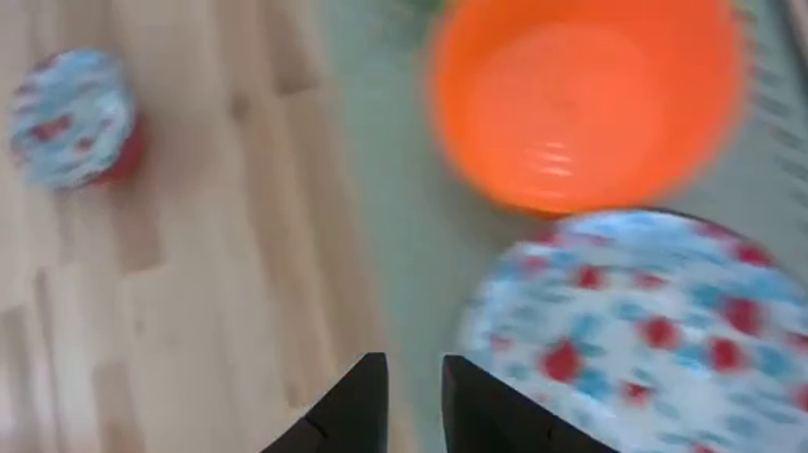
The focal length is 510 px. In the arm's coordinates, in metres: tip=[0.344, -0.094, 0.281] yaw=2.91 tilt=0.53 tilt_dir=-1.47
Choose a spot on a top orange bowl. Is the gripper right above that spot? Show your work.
Top orange bowl: pixel (589, 88)
Going straight down, the gripper lands at: (448, 360)
Error right in the image ≈ 0.072 m
Error up in the image ≈ 0.124 m
Image right, in the arm's axes = (cos(yaw), sin(yaw)) = (cos(2.91), sin(2.91)) = (-0.973, 0.230)
Image up, in the arm's axes = (-sin(yaw), cos(yaw)) = (-0.230, -0.973)
Move = error right * image right + error up * image up = 0.072 * (-0.973, 0.230) + 0.124 * (-0.230, -0.973) = (-0.099, -0.104) m
Goal = tip + move = (0.344, -0.094) + (-0.099, -0.104) = (0.245, -0.198) m
Length of the move = sqrt((-0.099)^2 + (-0.104)^2) = 0.144 m
Lined up (within 0.02 m)? 0.144 >= 0.02, so no
